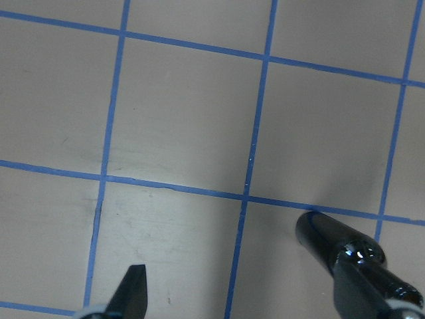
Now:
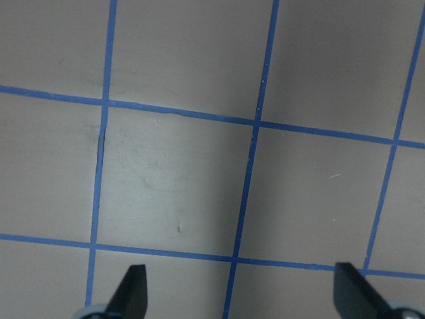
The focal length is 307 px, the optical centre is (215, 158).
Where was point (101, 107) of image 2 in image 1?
[99, 182]
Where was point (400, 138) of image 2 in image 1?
[385, 213]
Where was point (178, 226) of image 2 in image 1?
[168, 297]
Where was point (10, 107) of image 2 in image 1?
[15, 181]
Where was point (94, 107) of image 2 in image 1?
[93, 181]
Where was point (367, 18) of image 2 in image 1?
[348, 103]
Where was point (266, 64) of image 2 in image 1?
[254, 144]
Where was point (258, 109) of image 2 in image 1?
[246, 184]
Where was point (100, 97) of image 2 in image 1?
[99, 172]
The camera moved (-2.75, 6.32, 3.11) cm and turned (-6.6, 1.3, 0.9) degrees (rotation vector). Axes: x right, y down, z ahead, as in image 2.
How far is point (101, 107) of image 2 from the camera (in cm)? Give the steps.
In image 1: (99, 182)
Lens distortion: small
Corrected for the turn = (99, 182) rotated by (6.6, -1.3, -0.9) degrees = (91, 149)
Disparity in y = 149 - 107 = 42 px
Pixels from centre = 149 - 158 = -9 px
Depth = (focal length * move down - pixels from centre * move ahead) / disparity = (307 * 6.32 - (-9) * 3.11) / 42 = (1940.24 - (-27.99)) / 42 = 1968.23 / 42 = 46.9 cm
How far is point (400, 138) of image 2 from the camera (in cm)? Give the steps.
In image 1: (385, 213)
Lens distortion: small
Corrected for the turn = (385, 213) rotated by (6.6, -1.3, -0.9) degrees = (374, 174)
Disparity in y = 174 - 138 = 36 px
Pixels from centre = 174 - 158 = 16 px
Depth = (focal length * move down - pixels from centre * move ahead) / disparity = (307 * 6.32 - 16 * 3.11) / 36 = (1940.24 - 49.76) / 36 = 1890.48 / 36 = 52.5 cm
